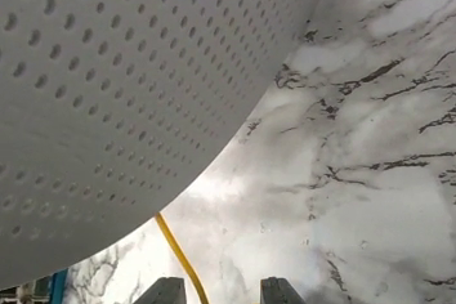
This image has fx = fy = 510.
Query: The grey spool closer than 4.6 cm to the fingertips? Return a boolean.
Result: False
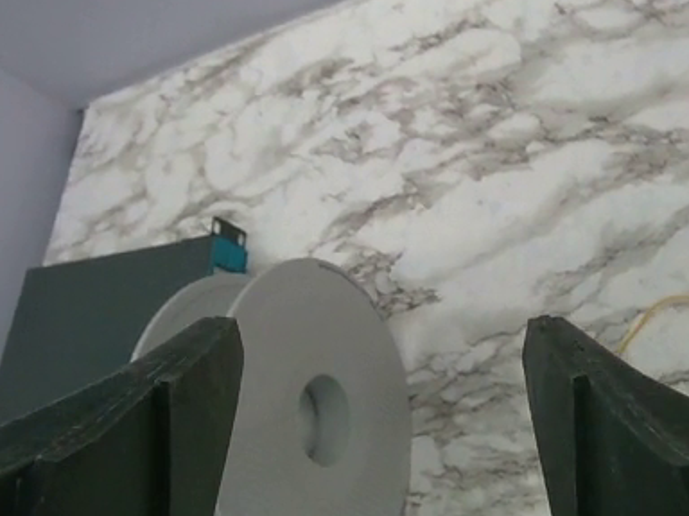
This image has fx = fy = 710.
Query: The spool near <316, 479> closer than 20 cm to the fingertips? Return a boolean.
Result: False
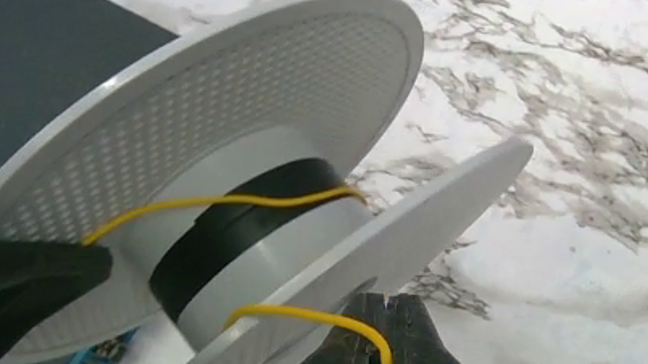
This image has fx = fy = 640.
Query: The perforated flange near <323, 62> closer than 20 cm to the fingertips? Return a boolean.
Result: True
